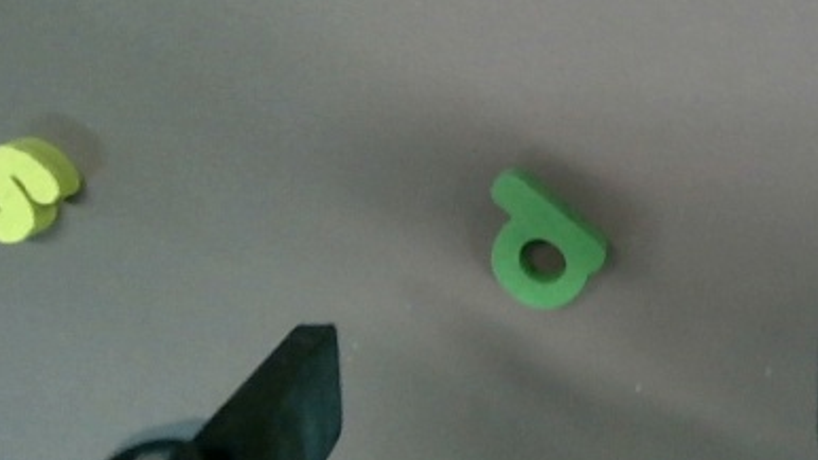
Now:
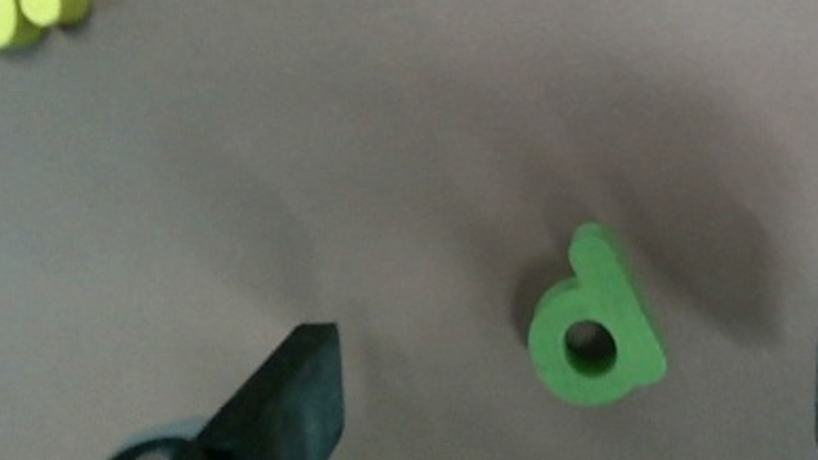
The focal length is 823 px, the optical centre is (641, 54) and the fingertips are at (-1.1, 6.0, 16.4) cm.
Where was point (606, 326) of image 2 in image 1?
[546, 239]
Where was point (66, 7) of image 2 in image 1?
[63, 184]
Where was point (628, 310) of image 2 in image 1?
[557, 222]
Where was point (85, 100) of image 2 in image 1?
[109, 246]
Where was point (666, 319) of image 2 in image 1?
[596, 215]
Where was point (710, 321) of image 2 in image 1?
[636, 206]
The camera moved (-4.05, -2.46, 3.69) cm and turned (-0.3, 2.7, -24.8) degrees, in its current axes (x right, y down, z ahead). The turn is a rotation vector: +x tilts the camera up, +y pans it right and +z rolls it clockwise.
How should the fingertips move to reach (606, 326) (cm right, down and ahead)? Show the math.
In image 1: (546, 239)
Lens distortion: small
With the camera's turn undone = (546, 239) rotated by (0.3, -2.7, 24.8) degrees = (439, 171)
Disparity in x = 439 - 606 = -167 px
Pixels from centre = 439 - 641 = -202 px
Depth = (focal length * move right - pixels from centre * move ahead) / disparity = (823 * (-4.05) - (-202) * 3.69) / (-167) = (-3333.15 - (-745.38)) / (-167) = -2587.77 / (-167) = 15.5 cm
Right of the camera = (x - centre x) * depth / focal length = (606 - 641) * 15.5 / 823 = -0.7 cm
Down from the camera = (y - centre y) * depth / focal length = (326 - 54) * 15.5 / 823 = 5.1 cm
From the fingertips = (right, down, depth) - fingertips = (-0.7, 5.1, 15.5) - (-1.1, 6.0, 16.4) = (0.4, -0.9, -0.9) cm
Between the fingers? yes
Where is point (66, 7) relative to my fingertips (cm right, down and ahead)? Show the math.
In image 1: (63, 184)
Lens distortion: small
With the camera's turn undone = (63, 184) rotated by (0.3, -2.7, 24.8) degrees = (4, -88)
Disparity in y = -88 - 7 = -95 px
Pixels from centre = -88 - 54 = -142 px
Depth = (focal length * move down - pixels from centre * move ahead) / disparity = (823 * (-2.46) - (-142) * 3.69) / (-95) = (-2024.58 - (-523.98)) / (-95) = -1500.6 / (-95) = 15.8 cm
Right of the camera ≈ -11.2 cm
Down from the camera ≈ -0.9 cm
From the fingertips = (right, down, depth) - fingertips = (-11.2, -0.9, 15.8) - (-1.1, 6.0, 16.4) = (-10.1, -6.9, -0.6) cm
Between the fingers? no
